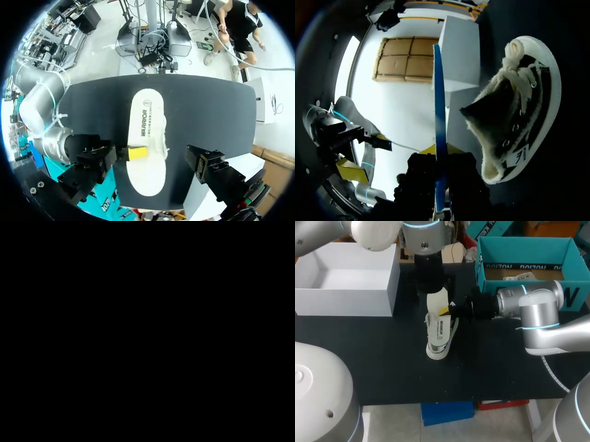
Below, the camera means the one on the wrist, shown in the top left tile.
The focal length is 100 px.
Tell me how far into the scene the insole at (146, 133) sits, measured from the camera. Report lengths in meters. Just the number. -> 0.189
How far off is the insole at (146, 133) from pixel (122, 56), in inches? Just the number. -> 43.7
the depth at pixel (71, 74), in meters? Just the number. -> 1.157
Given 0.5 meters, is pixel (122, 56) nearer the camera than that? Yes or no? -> no
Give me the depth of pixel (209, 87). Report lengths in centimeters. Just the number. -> 31.8
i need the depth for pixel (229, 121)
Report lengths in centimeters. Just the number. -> 31.2
